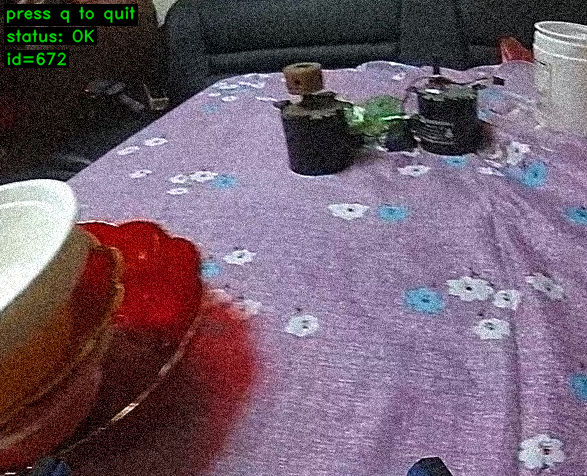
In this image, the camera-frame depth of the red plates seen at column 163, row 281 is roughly 267 mm.
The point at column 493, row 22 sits 1320 mm from the camera.
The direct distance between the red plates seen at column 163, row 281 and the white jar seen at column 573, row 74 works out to 429 mm.
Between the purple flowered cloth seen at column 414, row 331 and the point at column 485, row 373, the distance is 48 mm.
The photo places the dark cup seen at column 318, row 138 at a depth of 438 mm.
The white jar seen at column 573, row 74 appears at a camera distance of 437 mm.
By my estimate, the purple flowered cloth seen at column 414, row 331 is 271 mm from the camera.
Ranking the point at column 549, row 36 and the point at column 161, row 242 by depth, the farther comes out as the point at column 549, row 36.
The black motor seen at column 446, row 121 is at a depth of 447 mm.
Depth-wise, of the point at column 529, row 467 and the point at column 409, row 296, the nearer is the point at column 529, row 467.
